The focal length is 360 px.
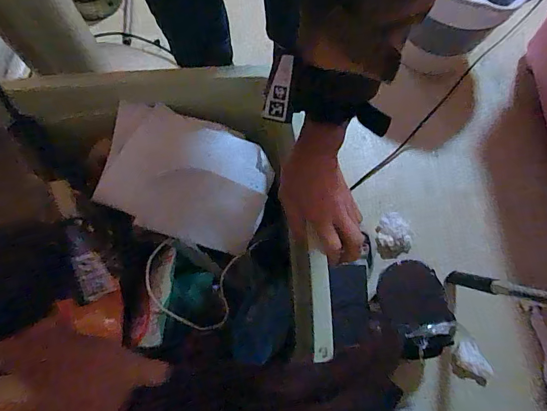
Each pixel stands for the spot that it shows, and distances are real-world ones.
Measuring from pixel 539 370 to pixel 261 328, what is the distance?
531 millimetres

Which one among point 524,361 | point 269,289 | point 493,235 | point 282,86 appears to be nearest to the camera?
point 282,86

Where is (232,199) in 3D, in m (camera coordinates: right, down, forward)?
(-0.056, -0.008, 0.498)

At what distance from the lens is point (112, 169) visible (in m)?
0.494

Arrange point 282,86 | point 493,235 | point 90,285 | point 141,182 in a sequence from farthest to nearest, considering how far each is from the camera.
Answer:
point 493,235 > point 141,182 > point 282,86 > point 90,285

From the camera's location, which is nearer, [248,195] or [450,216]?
[248,195]

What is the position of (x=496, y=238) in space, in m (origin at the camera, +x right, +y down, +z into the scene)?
(0.461, 0.068, 0.756)

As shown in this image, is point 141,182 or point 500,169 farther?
point 500,169

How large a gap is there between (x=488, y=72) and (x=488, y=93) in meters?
0.053

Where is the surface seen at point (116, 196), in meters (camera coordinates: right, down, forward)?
(-0.209, -0.012, 0.486)

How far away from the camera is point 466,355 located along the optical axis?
2.240 feet

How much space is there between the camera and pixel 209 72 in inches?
20.64

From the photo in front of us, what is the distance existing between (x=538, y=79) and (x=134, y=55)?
100.7 centimetres

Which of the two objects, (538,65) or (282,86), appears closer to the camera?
(282,86)

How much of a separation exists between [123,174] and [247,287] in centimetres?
23.9

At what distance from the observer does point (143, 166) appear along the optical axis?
1.605 feet

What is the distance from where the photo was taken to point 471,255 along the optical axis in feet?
2.382

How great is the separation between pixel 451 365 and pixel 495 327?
0.114 metres

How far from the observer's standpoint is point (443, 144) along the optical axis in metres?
0.852

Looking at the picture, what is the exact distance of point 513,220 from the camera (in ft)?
3.042

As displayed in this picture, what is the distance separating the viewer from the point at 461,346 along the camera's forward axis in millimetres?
691

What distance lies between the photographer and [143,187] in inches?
19.11

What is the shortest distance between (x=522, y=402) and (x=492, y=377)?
0.178 ft
